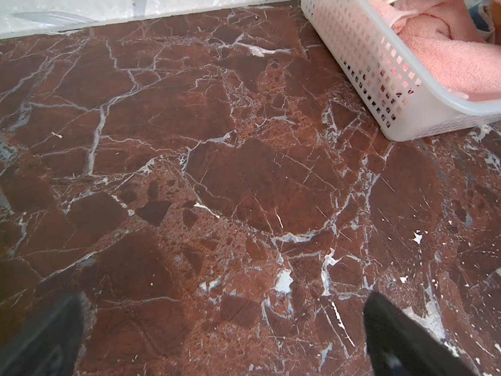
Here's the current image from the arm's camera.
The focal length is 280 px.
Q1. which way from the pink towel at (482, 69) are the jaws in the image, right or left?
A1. left

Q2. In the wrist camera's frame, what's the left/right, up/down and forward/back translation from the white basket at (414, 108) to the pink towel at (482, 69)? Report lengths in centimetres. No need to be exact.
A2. 11 cm right, then 5 cm up, then 4 cm forward

